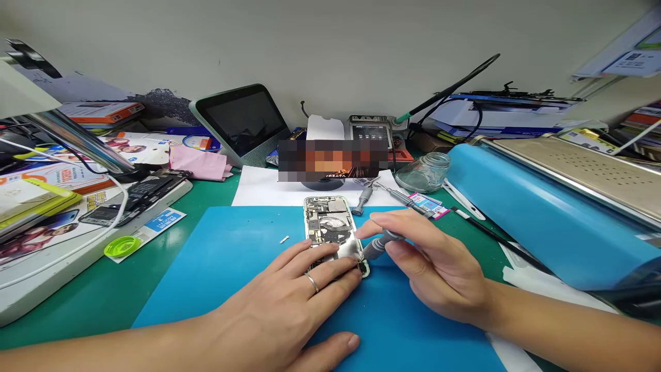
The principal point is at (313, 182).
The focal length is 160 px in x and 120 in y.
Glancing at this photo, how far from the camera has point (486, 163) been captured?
252 mm

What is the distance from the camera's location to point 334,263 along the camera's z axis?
16.8 centimetres

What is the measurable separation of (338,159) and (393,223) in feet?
0.633

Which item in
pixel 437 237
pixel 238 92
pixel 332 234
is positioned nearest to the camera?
pixel 437 237

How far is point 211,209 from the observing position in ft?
0.850

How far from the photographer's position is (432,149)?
37.8 centimetres

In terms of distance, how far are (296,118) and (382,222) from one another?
16.26 inches

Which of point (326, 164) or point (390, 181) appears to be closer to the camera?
point (326, 164)

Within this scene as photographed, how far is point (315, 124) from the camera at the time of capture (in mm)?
351

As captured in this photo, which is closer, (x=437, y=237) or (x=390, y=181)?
(x=437, y=237)

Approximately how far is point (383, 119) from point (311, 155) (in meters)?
0.170

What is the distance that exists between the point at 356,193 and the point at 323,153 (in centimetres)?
11.2

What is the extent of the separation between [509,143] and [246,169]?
0.430 m

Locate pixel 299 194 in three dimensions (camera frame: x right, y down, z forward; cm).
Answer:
(-2.4, 2.9, 28.9)

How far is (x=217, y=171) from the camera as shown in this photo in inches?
11.87

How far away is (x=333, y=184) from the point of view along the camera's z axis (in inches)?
12.25

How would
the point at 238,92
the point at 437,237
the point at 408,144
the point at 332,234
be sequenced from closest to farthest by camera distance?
1. the point at 437,237
2. the point at 332,234
3. the point at 238,92
4. the point at 408,144

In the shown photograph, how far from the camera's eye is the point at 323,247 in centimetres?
18.2

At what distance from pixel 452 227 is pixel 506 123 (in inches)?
12.69

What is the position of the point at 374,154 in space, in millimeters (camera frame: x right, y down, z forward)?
(108, -64, 287)

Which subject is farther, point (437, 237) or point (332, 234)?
point (332, 234)

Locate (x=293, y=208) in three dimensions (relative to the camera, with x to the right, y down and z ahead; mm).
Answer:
(-32, 58, 263)

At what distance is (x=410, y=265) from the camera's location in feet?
0.411
